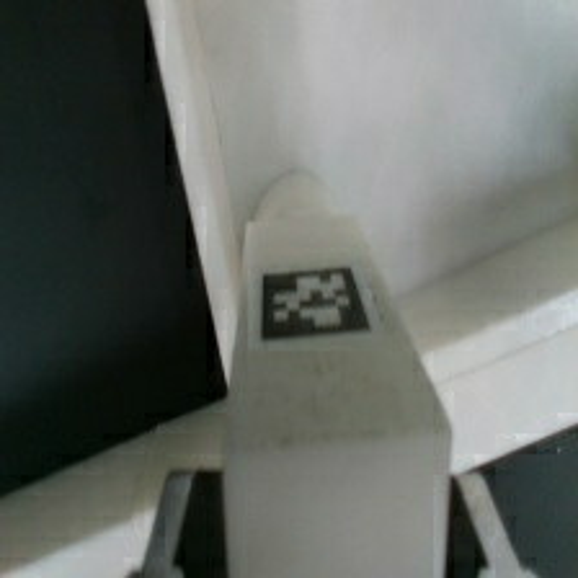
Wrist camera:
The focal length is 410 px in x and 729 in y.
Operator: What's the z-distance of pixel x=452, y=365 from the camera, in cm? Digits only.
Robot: 12.7
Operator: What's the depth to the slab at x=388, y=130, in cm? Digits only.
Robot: 13.7
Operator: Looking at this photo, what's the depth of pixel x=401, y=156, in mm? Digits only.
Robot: 139
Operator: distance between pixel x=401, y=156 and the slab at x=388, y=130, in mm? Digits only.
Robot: 7
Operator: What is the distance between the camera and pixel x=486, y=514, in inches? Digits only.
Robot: 3.3
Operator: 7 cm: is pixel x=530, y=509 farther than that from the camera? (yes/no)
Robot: Yes.
